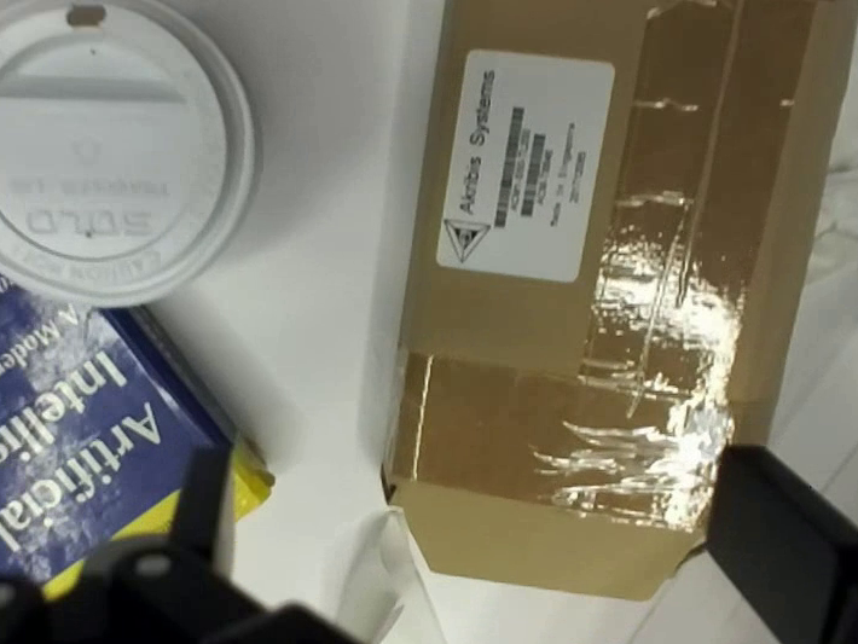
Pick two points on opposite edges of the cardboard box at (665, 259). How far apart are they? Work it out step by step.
True size ≈ 14.3 cm
Edges: (417, 221), (803, 281)
Size in pixels = sqrt((803 - 417)^2 + (281 - 221)^2) = 391 px
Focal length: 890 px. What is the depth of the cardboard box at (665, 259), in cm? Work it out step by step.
Depth = focal length * true size / size in pixels = 890 * 14.3 / 391 = 32.5 cm
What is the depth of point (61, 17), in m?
0.233
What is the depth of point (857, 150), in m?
0.350
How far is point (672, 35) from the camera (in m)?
0.297
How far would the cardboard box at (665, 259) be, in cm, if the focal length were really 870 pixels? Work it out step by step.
Depth = focal length * true size / size in pixels = 870 * 14.3 / 391 = 31.8 cm
